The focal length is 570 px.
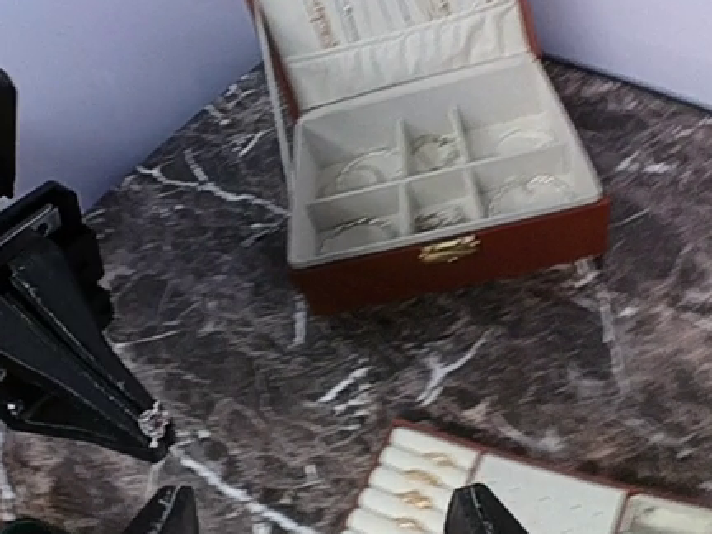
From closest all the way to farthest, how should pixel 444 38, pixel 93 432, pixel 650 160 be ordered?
pixel 93 432, pixel 650 160, pixel 444 38

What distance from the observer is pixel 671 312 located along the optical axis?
1.154 ft

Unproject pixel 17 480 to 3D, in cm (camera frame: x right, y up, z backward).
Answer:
(-30.1, -19.9, -42.3)

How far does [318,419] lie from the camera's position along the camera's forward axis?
0.388 meters

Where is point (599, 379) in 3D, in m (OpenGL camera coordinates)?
(0.159, -0.075, -0.343)

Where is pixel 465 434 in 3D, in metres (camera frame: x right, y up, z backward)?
(0.071, -0.108, -0.352)

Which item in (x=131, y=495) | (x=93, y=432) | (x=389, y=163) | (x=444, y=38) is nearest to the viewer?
(x=93, y=432)

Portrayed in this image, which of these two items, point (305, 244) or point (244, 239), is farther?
point (244, 239)

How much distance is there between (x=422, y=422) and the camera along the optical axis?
0.366 meters

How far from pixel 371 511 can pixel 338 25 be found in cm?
38.5

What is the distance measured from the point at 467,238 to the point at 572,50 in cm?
31.1

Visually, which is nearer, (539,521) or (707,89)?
(539,521)

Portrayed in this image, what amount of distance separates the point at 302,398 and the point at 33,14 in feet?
1.687

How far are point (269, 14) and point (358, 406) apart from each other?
33.3 cm

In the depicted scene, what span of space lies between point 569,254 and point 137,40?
22.08 inches

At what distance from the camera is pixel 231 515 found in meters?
0.361

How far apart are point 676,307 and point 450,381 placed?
0.552ft

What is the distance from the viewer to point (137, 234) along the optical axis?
573 mm

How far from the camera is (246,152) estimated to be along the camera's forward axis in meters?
0.601

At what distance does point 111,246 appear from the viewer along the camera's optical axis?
0.576 meters

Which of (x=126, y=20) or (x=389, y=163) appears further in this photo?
(x=126, y=20)

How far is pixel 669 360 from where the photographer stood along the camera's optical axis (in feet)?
1.094

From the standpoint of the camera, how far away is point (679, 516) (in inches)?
10.20
